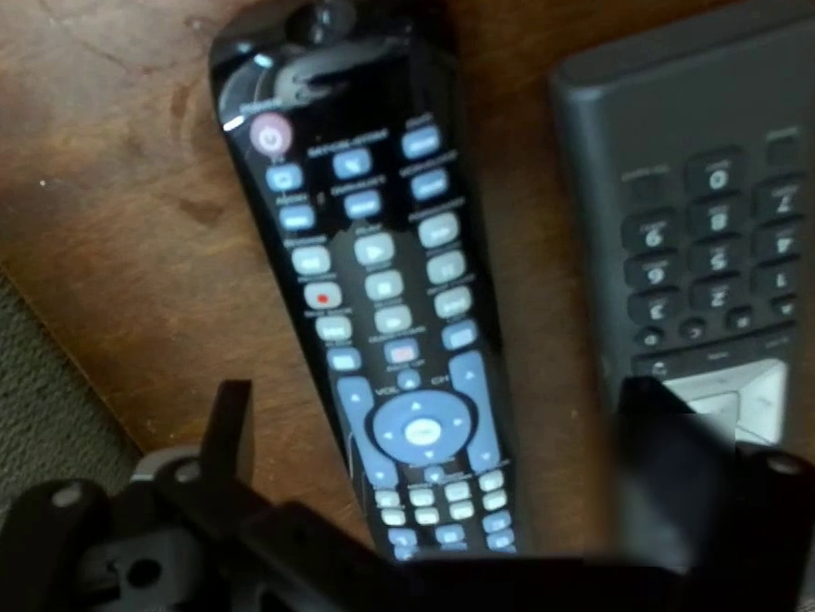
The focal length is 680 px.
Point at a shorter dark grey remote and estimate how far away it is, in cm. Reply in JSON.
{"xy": [695, 140], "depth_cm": 13.3}
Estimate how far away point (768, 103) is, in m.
0.129
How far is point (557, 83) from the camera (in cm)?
13.7
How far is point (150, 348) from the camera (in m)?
0.198
